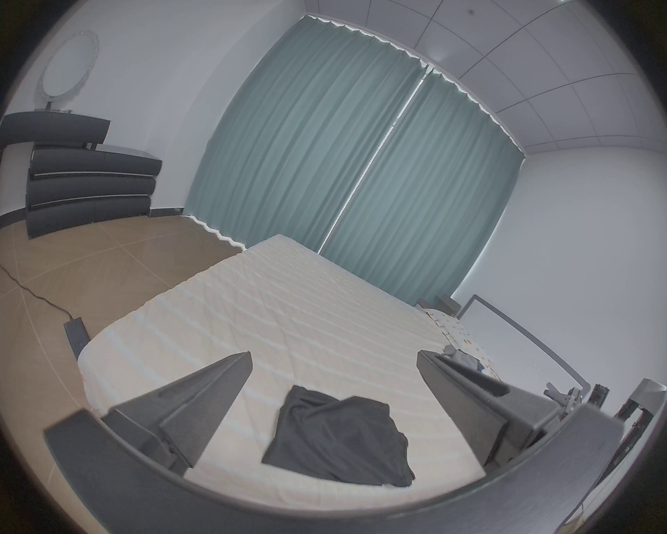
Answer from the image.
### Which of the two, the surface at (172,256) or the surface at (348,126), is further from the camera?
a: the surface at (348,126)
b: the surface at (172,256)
a

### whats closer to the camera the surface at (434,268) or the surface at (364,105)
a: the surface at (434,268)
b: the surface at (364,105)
b

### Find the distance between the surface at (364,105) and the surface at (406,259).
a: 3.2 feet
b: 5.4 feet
b

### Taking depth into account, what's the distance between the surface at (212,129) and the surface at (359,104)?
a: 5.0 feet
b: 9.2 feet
a

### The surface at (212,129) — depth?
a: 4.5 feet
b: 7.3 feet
a

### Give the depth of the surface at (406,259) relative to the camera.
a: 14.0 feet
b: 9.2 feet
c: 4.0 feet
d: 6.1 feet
d

